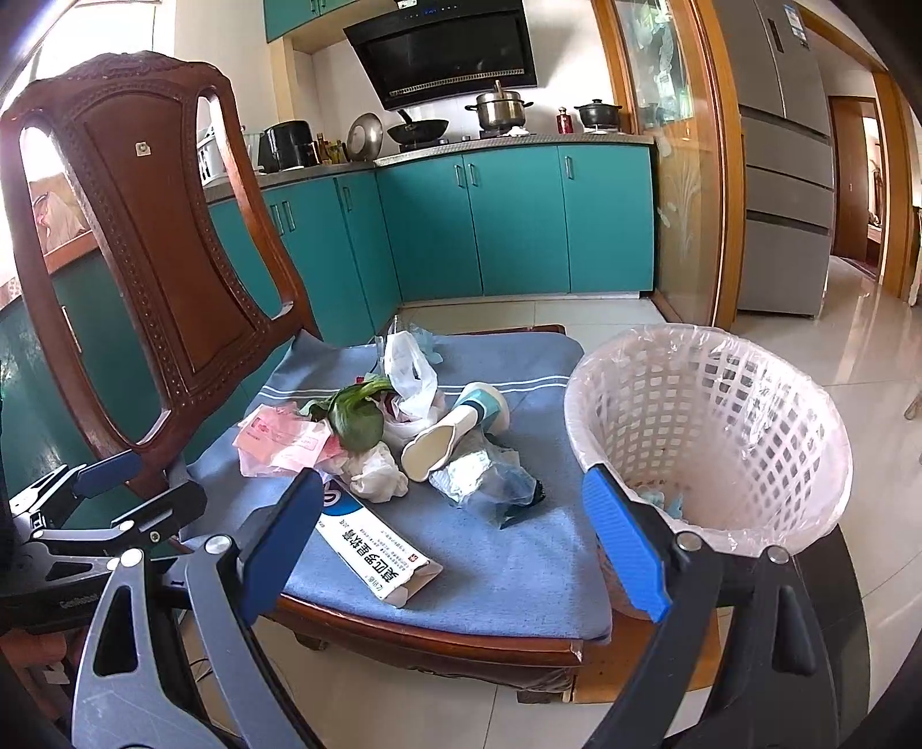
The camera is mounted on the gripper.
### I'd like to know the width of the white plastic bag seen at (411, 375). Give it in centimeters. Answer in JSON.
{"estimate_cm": 3.5}

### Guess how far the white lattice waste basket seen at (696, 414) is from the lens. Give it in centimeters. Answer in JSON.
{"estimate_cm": 35.5}

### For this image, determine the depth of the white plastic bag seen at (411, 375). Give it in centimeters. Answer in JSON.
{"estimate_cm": 27.3}

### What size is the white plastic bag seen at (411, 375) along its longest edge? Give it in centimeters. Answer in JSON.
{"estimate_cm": 7.2}

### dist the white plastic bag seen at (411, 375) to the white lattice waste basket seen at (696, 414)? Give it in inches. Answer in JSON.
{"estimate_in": 13.3}

